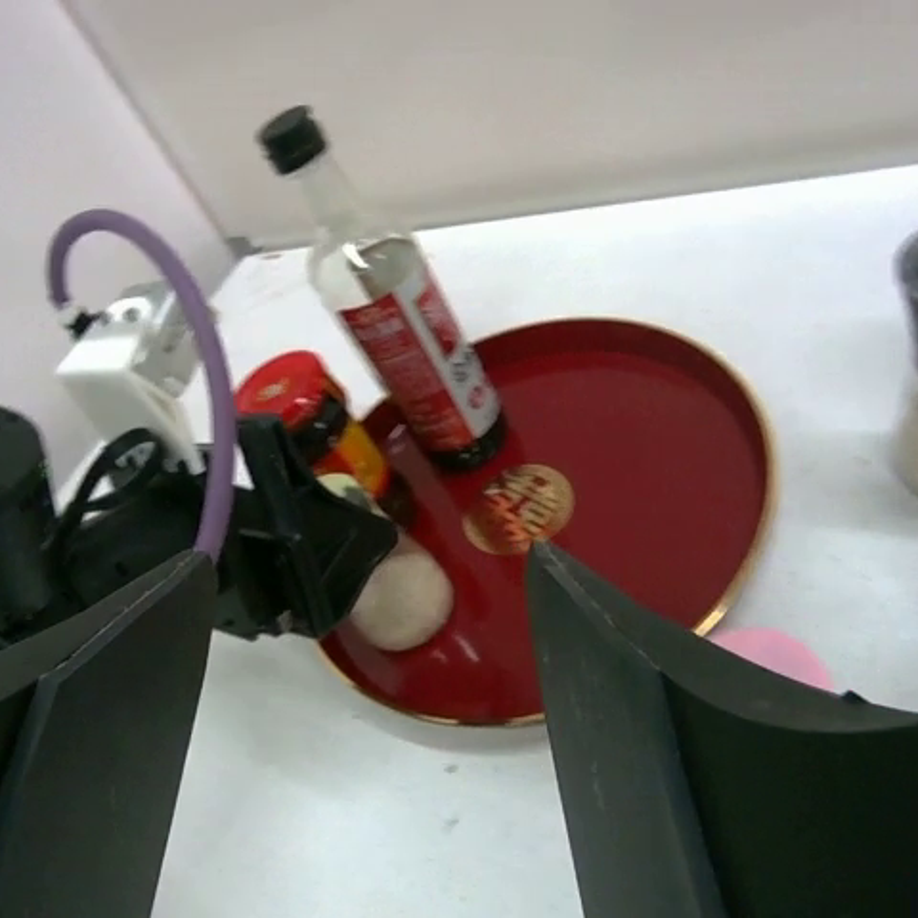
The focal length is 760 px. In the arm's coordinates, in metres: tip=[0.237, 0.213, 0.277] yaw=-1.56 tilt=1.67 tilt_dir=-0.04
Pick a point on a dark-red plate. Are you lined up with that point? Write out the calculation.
Dark-red plate: pixel (633, 459)
Spot straight below the gripper: (657, 915)
Offset right in the image: about 0.051 m, ignoring height (the point only appears left of the landing spot because of the viewpoint)
Offset up in the image: about 0.239 m
Image right, in the arm's axes = (cos(yaw), sin(yaw)) = (cos(-1.56), sin(-1.56)) = (0.011, -1.000)
Image up, in the arm's axes = (-sin(yaw), cos(yaw)) = (1.000, 0.011)
Move = offset right * image right + offset up * image up = 0.051 * (0.011, -1.000) + 0.239 * (1.000, 0.011) = (0.240, -0.048) m
Target = tip + move = (0.237, 0.213) + (0.240, -0.048) = (0.477, 0.165) m
Distance to move = sqrt(0.240^2 + (-0.048)^2) = 0.245 m
Lined up (within 0.02 m)? 0.245 >= 0.02, so no
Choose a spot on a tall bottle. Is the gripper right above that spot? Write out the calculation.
Tall bottle: pixel (371, 276)
Spot straight below the gripper: (657, 915)
Offset right in the image: about -0.044 m
Offset up in the image: about 0.275 m
Image right, in the arm's axes = (cos(yaw), sin(yaw)) = (cos(-1.56), sin(-1.56)) = (0.011, -1.000)
Image up, in the arm's axes = (-sin(yaw), cos(yaw)) = (1.000, 0.011)
Move = offset right * image right + offset up * image up = -0.044 * (0.011, -1.000) + 0.275 * (1.000, 0.011) = (0.275, 0.047) m
Target = tip + move = (0.237, 0.213) + (0.275, 0.047) = (0.512, 0.260) m
Distance to move = sqrt(0.275^2 + 0.047^2) = 0.279 m
Lined up (within 0.02 m)? 0.279 >= 0.02, so no
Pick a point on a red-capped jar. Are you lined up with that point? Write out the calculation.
Red-capped jar: pixel (295, 391)
Spot straight below the gripper: (657, 915)
Offset right in the image: about -0.107 m
Offset up in the image: about 0.243 m
Image right, in the arm's axes = (cos(yaw), sin(yaw)) = (cos(-1.56), sin(-1.56)) = (0.011, -1.000)
Image up, in the arm's axes = (-sin(yaw), cos(yaw)) = (1.000, 0.011)
Move = offset right * image right + offset up * image up = -0.107 * (0.011, -1.000) + 0.243 * (1.000, 0.011) = (0.242, 0.110) m
Target = tip + move = (0.237, 0.213) + (0.242, 0.110) = (0.479, 0.323) m
Distance to move = sqrt(0.242^2 + 0.110^2) = 0.266 m
Lined up (within 0.02 m)? 0.266 >= 0.02, so no
